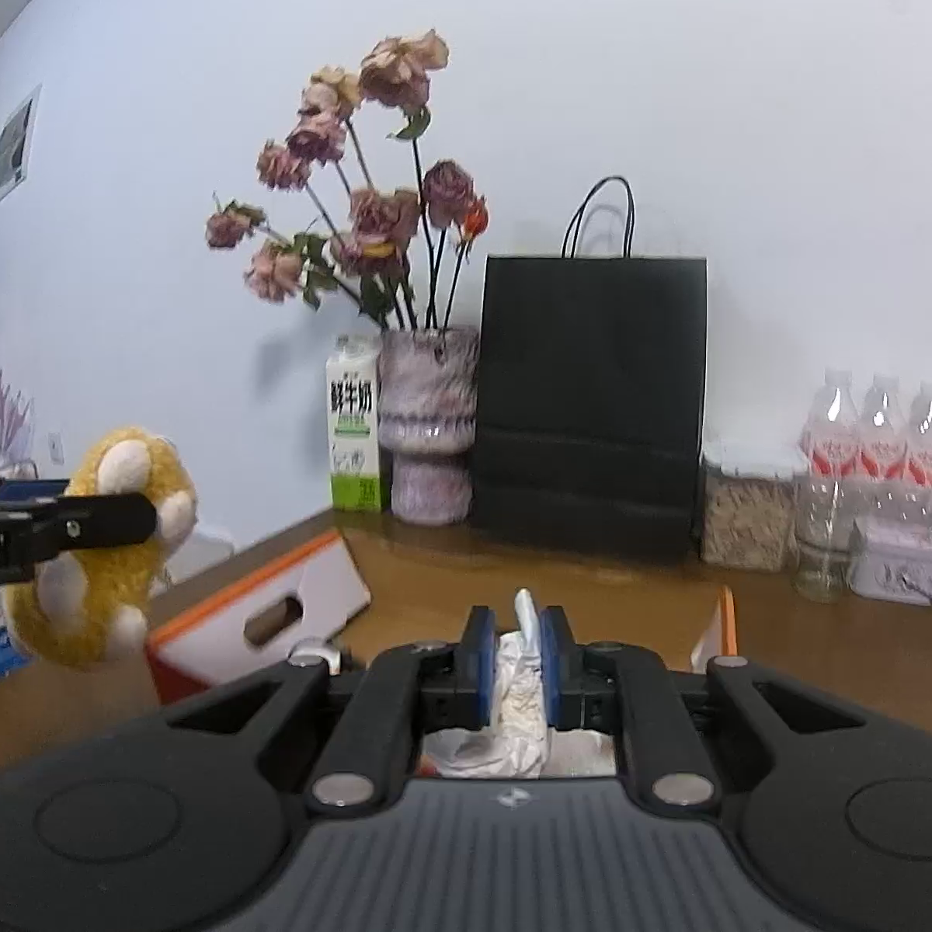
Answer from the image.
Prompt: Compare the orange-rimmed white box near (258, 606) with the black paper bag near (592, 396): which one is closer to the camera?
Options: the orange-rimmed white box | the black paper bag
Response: the orange-rimmed white box

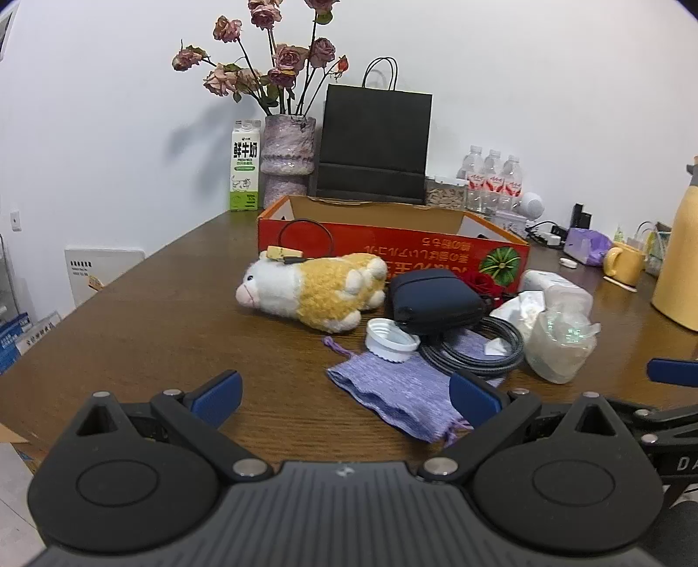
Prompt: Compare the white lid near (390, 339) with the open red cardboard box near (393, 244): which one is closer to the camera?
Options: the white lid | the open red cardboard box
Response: the white lid

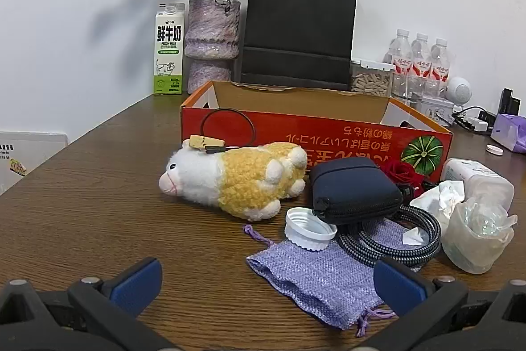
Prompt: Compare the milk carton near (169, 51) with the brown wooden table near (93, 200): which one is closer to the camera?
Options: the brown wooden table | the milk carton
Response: the brown wooden table

